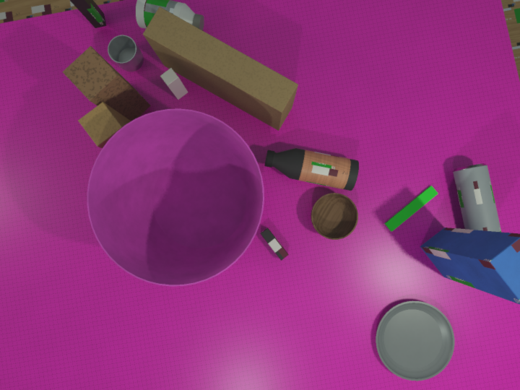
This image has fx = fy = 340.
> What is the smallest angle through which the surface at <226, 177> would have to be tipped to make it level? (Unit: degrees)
0
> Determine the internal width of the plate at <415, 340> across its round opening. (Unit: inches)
5.3
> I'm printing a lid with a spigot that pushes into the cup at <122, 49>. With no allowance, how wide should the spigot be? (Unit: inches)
1.9
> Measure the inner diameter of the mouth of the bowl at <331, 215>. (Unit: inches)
3.1
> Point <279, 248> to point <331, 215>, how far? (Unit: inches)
4.6
